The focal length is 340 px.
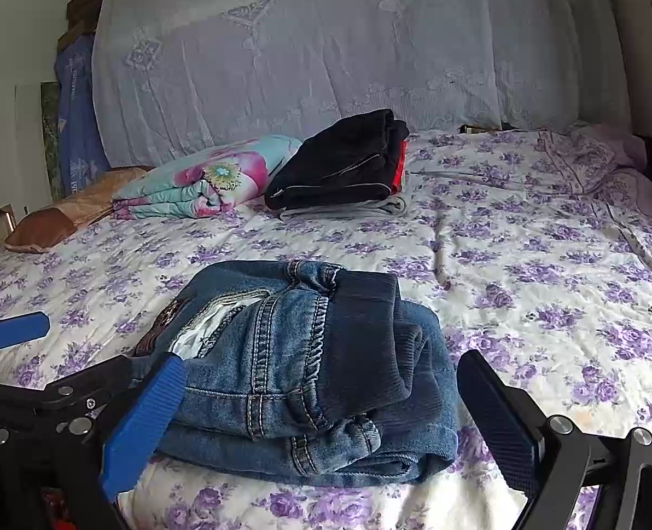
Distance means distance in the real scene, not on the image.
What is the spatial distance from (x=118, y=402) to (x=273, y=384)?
0.100 metres

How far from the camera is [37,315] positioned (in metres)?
0.173

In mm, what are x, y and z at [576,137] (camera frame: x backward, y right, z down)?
(-658, 659, -333)

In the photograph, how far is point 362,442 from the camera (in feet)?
0.490

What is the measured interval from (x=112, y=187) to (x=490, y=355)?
1.133 meters

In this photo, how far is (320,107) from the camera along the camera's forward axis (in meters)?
0.952

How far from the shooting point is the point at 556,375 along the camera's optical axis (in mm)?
211

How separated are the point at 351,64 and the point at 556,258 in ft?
2.567

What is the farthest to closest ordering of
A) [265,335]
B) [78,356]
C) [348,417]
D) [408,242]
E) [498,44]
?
1. [498,44]
2. [408,242]
3. [78,356]
4. [265,335]
5. [348,417]

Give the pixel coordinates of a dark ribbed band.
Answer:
[365,341]

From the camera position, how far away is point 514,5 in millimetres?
603

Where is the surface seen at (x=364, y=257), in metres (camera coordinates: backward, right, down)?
(-0.450, 0.052, -0.011)

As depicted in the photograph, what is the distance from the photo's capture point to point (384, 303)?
196 mm

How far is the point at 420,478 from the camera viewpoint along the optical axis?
16.5 centimetres

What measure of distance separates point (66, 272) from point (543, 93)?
1198 millimetres

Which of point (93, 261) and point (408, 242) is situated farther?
point (93, 261)

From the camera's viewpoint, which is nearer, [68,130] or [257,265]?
[257,265]

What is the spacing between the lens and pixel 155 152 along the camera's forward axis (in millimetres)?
1154
